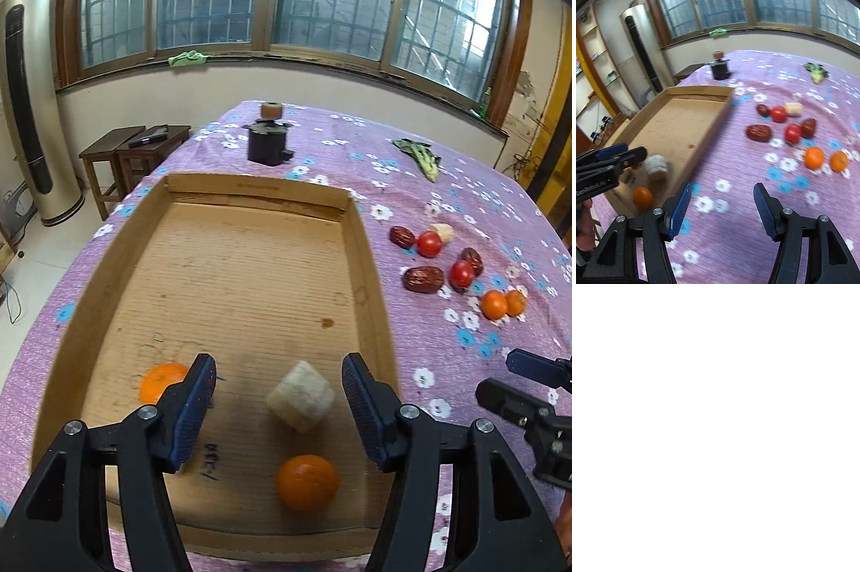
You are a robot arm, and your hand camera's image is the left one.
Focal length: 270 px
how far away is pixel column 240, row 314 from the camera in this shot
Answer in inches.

Roughly 7.9 in.

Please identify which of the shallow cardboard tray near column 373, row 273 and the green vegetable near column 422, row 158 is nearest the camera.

The shallow cardboard tray.

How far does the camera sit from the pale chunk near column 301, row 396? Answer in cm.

Roughly 13.9 cm.

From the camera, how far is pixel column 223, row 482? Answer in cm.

Roughly 12.4 cm.

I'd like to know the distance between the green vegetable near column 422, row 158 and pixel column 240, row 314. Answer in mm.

Roughly 481 mm.

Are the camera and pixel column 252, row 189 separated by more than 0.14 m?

Yes.

